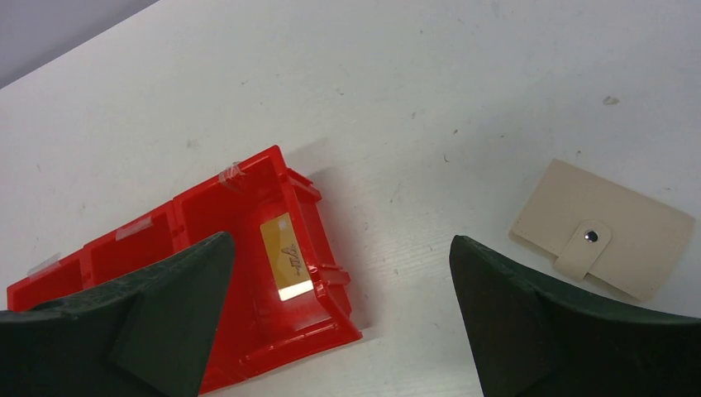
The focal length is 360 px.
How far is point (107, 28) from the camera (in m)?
0.58
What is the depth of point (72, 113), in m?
0.55
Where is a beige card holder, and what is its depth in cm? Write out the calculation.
Position in the image: (614, 235)
Edges: (581, 278), (620, 186)
Size in pixels = sqrt((620 - 581)^2 + (278 - 186)^2) = 100 px
Actual size: about 8.0 cm
Depth = focal length * actual size / size in pixels = 360 * 8.0 / 100 = 28.8 cm
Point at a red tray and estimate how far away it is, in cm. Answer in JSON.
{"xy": [285, 320], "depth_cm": 36.0}
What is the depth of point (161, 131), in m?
0.48
